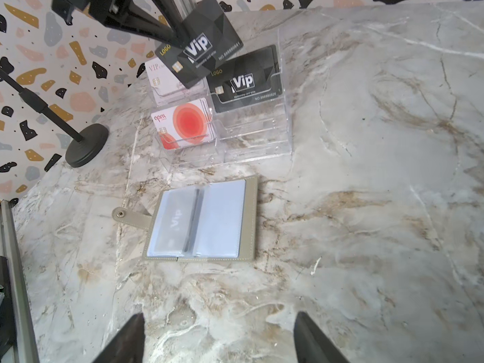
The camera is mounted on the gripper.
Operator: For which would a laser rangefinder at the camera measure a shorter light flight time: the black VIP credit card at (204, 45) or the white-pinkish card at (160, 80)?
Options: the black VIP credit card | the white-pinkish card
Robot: the black VIP credit card
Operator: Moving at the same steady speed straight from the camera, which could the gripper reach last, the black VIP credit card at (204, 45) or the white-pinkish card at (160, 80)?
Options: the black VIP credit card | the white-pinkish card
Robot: the white-pinkish card
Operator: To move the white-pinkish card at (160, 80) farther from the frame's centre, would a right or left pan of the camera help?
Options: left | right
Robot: right
